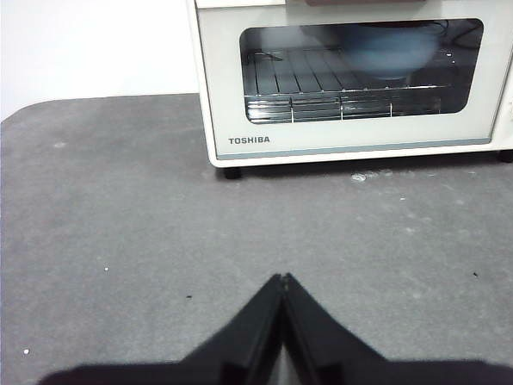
Lining my fingers up with the cream-white boxy Toshiba toaster oven takes a sideways move of 3.7 cm to the right.
Depth-wise, along the approach, the cream-white boxy Toshiba toaster oven lies in front of the fingers by 28.9 cm.
Measured in the wrist cam image, the cream-white boxy Toshiba toaster oven's vertical distance from the end effector's aim line is 3.3 cm up.
